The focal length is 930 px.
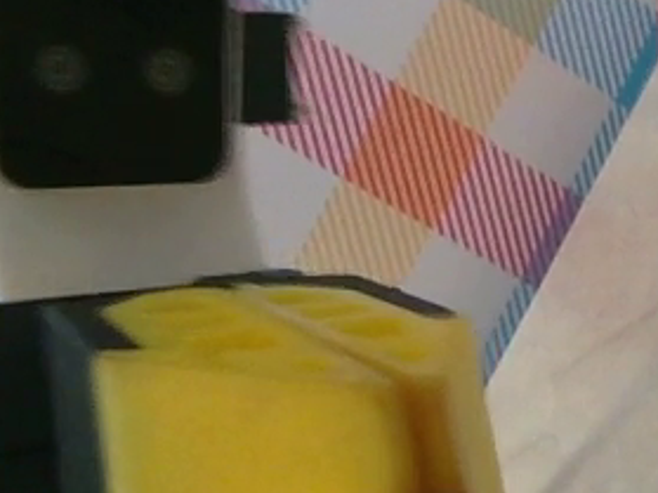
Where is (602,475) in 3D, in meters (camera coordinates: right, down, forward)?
(0.150, 0.126, 0.494)

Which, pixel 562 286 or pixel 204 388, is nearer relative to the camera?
pixel 204 388

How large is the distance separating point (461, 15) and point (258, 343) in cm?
66.5

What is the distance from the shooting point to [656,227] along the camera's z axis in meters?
0.568

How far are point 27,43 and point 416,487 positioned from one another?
0.104m

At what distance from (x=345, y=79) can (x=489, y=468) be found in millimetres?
645

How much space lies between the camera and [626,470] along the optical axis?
1.560 ft

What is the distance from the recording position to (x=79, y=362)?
12.0cm

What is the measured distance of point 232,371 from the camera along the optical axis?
103 millimetres

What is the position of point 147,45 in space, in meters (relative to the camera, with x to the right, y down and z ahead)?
(-0.031, -0.035, 0.167)

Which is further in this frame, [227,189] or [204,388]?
[227,189]

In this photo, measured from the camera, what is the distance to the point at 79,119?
6.49 inches

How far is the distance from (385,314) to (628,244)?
49.9 centimetres

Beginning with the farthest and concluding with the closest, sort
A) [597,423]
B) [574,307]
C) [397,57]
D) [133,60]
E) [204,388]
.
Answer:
1. [397,57]
2. [574,307]
3. [597,423]
4. [133,60]
5. [204,388]

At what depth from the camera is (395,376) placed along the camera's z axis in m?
0.098

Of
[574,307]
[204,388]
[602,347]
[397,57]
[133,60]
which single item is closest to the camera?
[204,388]

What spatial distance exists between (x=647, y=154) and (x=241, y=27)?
1.690 ft

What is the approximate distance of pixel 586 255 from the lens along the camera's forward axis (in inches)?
25.24

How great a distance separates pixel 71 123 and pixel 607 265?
0.498 m

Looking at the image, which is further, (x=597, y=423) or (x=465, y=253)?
(x=465, y=253)

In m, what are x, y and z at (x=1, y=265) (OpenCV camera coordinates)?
(-0.054, 0.003, 0.166)

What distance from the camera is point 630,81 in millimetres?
765

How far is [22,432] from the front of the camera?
0.151 metres
